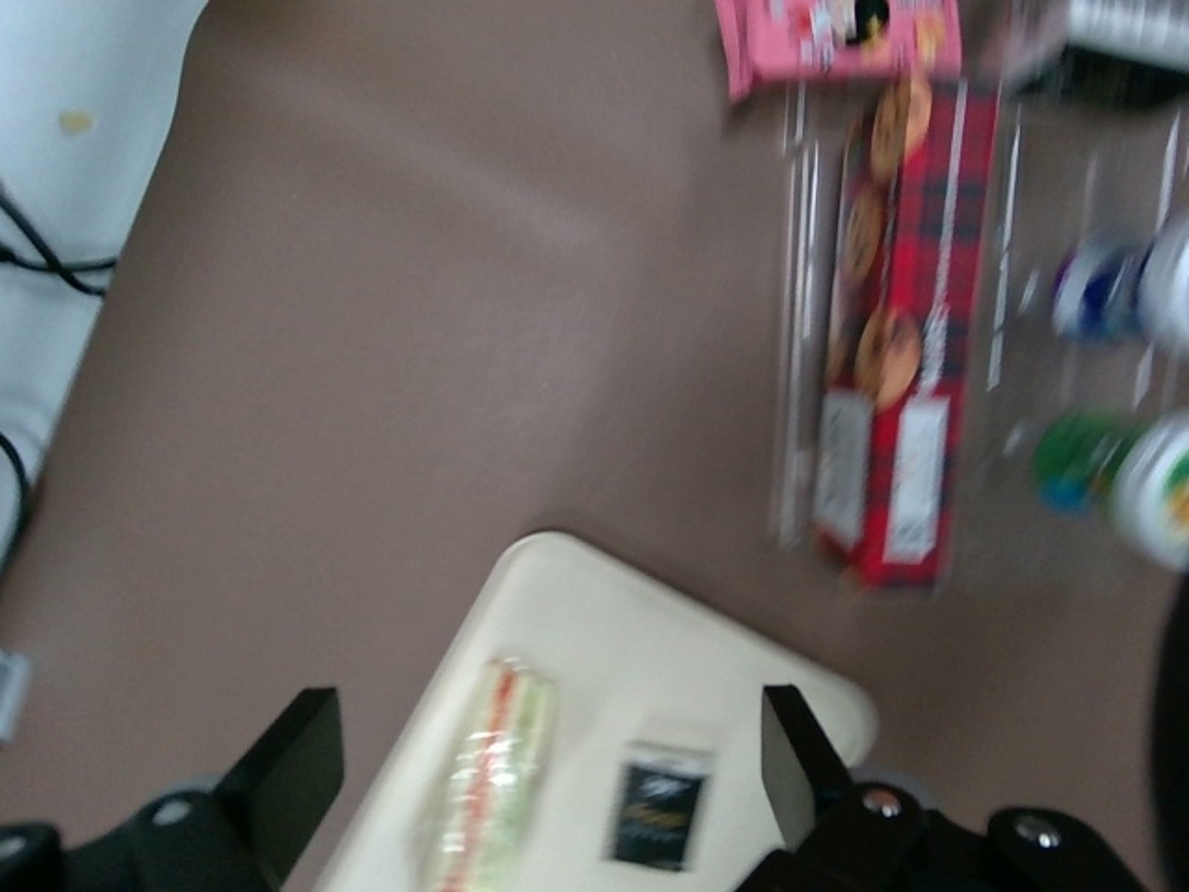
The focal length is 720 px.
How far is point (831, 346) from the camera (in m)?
0.402
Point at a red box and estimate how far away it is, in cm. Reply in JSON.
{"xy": [922, 149], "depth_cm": 31.0}
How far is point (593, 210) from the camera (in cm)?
43.0
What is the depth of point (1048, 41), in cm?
28.1
